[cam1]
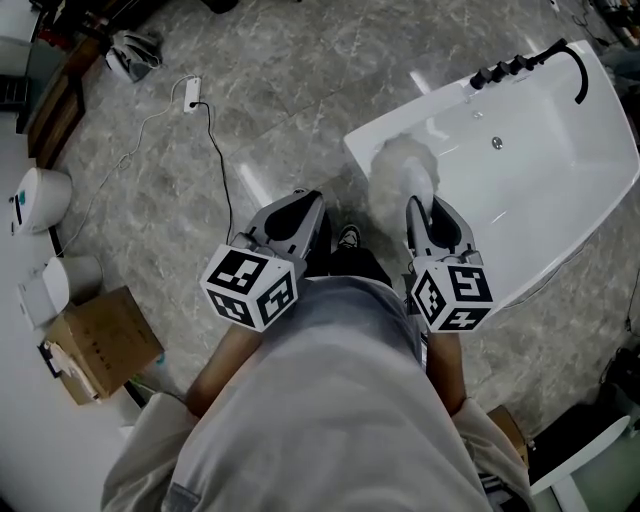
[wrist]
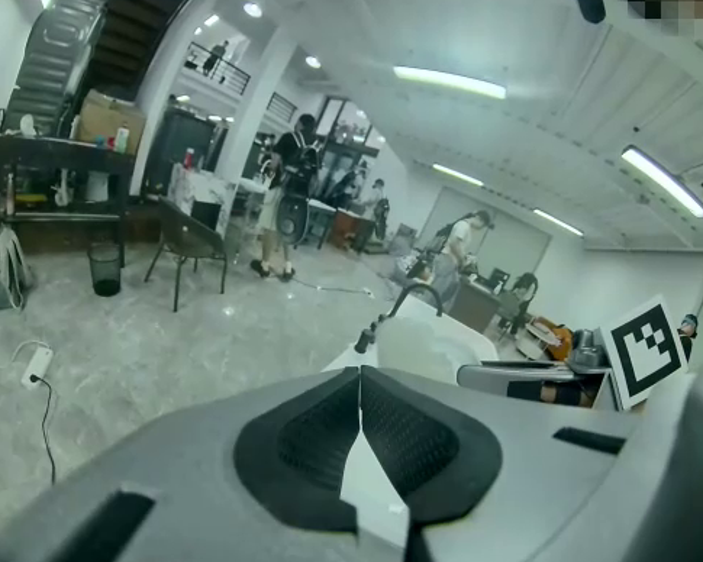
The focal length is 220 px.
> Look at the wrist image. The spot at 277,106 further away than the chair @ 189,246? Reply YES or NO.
YES
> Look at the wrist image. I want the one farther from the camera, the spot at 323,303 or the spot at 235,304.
The spot at 323,303
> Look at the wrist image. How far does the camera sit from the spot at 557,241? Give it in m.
3.75 m
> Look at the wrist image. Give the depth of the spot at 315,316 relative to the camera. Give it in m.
1.92 m
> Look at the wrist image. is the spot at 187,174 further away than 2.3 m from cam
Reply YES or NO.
NO
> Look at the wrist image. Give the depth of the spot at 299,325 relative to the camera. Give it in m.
1.72 m
